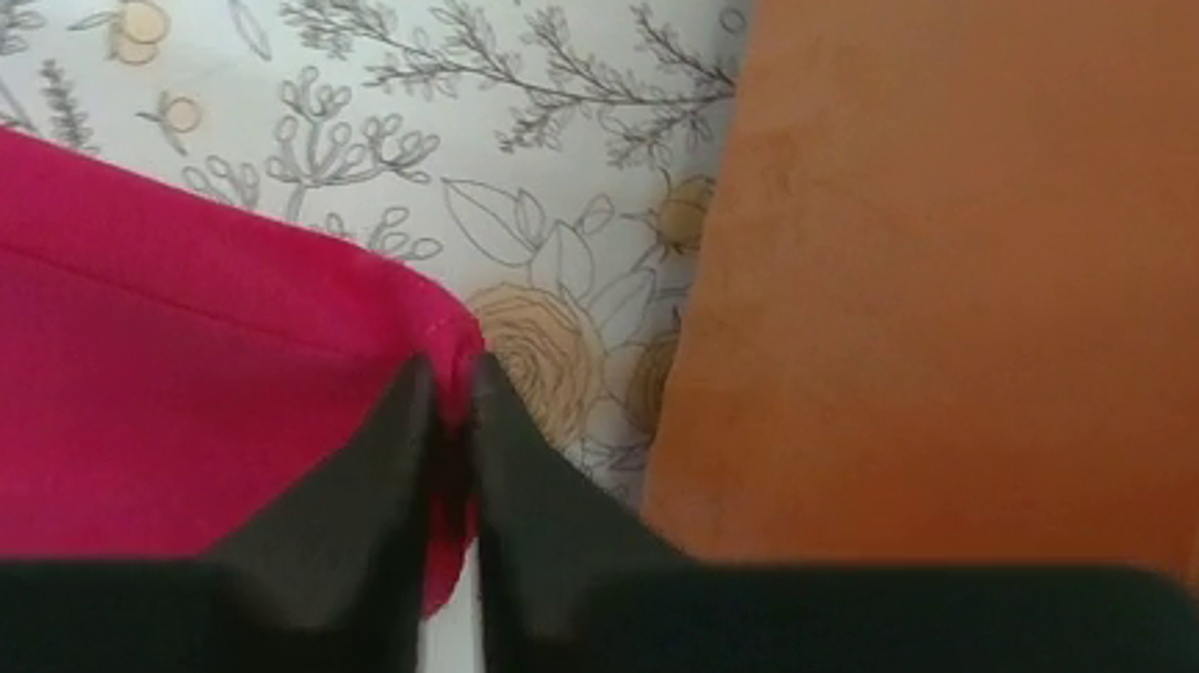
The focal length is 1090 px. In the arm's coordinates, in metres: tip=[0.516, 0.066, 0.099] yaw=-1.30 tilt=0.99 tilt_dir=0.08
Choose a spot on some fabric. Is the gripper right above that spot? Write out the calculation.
Fabric: at (987, 336)
Where the gripper would land: (346, 367)
Offset right in the picture: about 0.056 m
Offset up in the picture: about 0.006 m
Picture right, in the arm's axes = (cos(yaw), sin(yaw)) = (cos(-1.30), sin(-1.30)) = (0.267, -0.964)
Picture up, in the arm's axes = (-sin(yaw), cos(yaw)) = (0.964, 0.267)
Move = offset right * picture right + offset up * picture up = 0.056 * (0.267, -0.964) + 0.006 * (0.964, 0.267) = (0.021, -0.052) m
New position = tip + move = (0.516, 0.066) + (0.021, -0.052) = (0.537, 0.014) m
Length of the move = sqrt(0.021^2 + (-0.052)^2) = 0.056 m
Lined up (within 0.02 m)? 0.056 >= 0.02, so no
